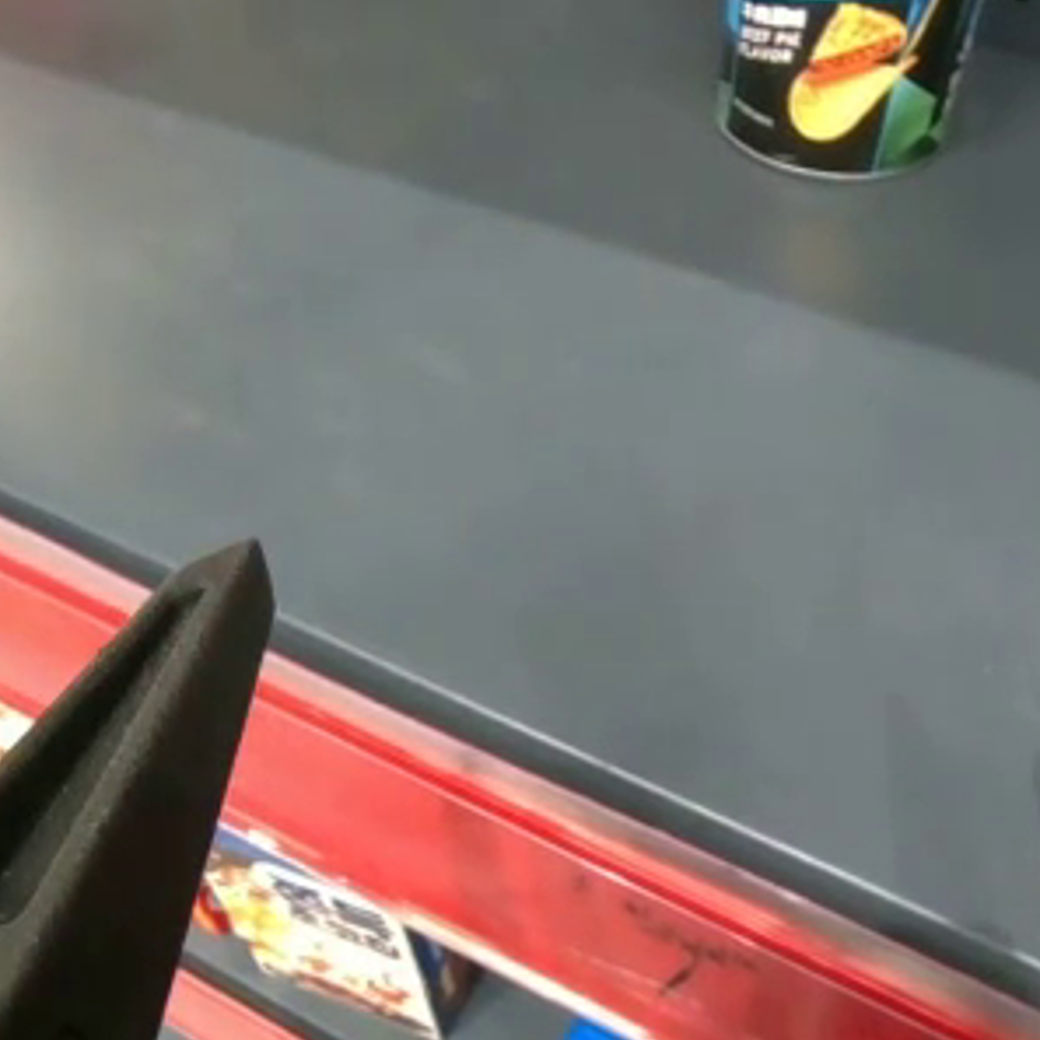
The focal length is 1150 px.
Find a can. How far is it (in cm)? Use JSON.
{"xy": [838, 75], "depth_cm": 28.9}
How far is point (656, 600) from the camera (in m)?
0.212
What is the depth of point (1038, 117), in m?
0.318
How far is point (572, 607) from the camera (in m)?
0.210
